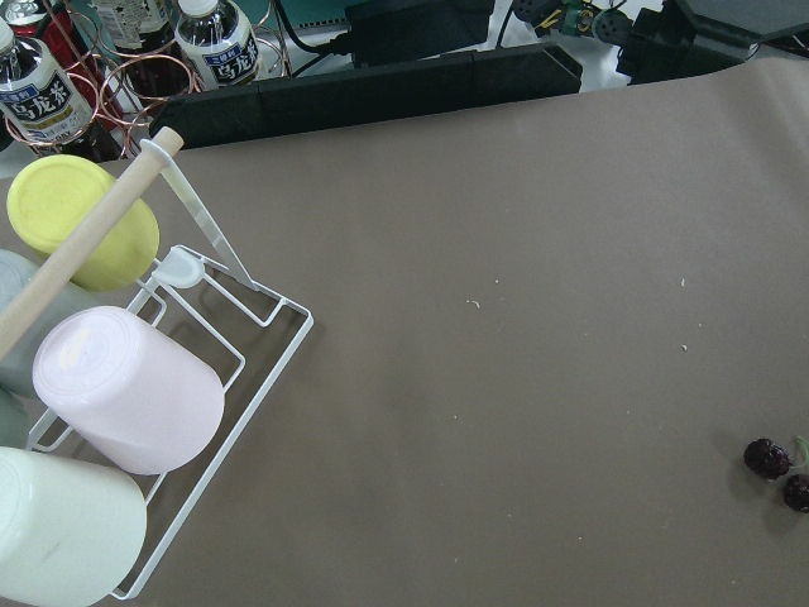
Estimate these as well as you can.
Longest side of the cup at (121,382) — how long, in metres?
0.100 metres
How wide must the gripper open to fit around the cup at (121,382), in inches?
2.5 inches
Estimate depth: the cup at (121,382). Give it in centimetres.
27.7 centimetres
